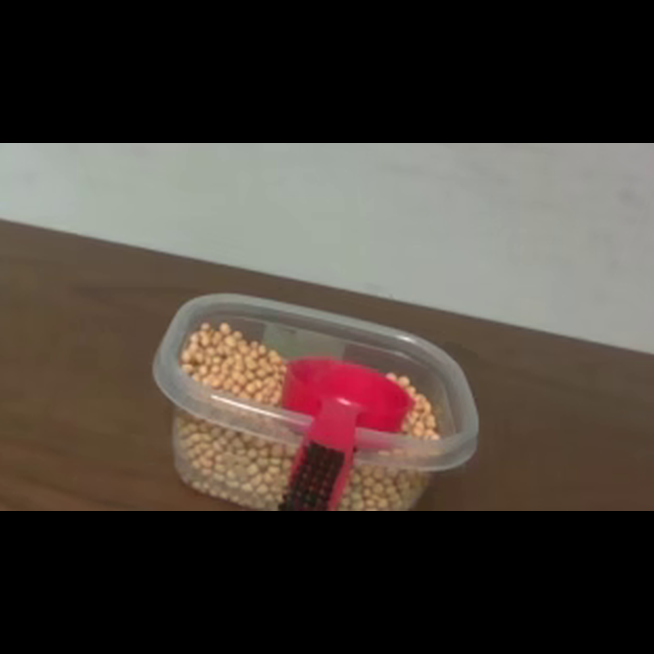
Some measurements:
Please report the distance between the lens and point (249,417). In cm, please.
Point (249,417) sits about 29.5 centimetres away.
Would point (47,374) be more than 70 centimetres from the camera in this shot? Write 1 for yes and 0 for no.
0
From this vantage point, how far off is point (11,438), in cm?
Roughly 34.0 centimetres.
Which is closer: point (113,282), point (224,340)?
I'd say point (224,340).
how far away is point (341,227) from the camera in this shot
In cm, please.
I'd estimate 60.7 centimetres.
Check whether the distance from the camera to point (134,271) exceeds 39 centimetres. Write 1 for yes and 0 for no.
1
